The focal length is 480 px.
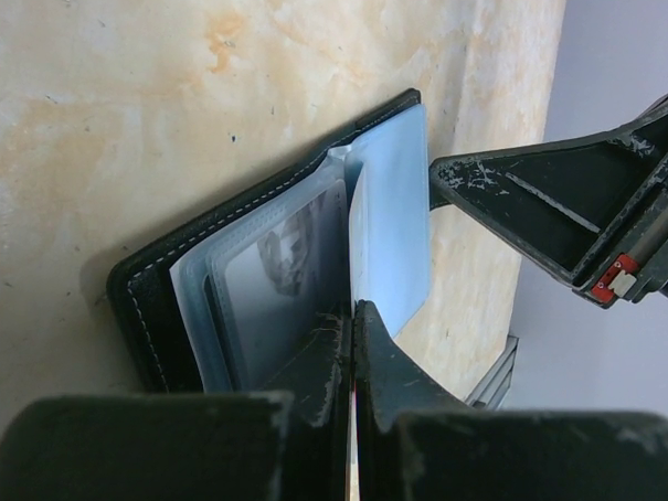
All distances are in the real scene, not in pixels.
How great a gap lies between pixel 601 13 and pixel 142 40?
636 millimetres

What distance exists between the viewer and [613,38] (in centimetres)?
55.3

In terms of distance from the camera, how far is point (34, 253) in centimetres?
8.3

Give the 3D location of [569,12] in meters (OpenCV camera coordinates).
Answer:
(0.290, -0.293, 0.569)

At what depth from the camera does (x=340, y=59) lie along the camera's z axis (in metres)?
0.152

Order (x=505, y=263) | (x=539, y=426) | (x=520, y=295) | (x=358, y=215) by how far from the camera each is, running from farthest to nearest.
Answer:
1. (x=520, y=295)
2. (x=505, y=263)
3. (x=358, y=215)
4. (x=539, y=426)

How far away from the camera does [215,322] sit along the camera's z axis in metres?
0.113

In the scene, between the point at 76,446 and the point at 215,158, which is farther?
the point at 215,158

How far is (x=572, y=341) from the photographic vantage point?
2.045ft

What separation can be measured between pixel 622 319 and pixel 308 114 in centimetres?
59.4

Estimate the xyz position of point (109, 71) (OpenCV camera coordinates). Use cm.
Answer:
(-4.1, -3.3, 8.8)

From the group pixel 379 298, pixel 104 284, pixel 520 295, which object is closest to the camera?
pixel 104 284

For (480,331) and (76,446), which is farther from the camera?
(480,331)

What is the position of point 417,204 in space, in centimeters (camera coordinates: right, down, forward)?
(3.8, -2.0, 21.1)

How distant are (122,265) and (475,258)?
0.303 meters

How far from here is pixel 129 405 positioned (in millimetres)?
34

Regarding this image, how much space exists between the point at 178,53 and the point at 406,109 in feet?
0.369

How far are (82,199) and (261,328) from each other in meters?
0.055

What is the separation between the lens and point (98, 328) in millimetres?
96

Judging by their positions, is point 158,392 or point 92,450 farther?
point 158,392

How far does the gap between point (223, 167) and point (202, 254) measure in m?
0.024

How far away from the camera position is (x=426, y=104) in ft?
0.725

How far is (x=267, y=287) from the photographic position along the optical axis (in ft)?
0.418
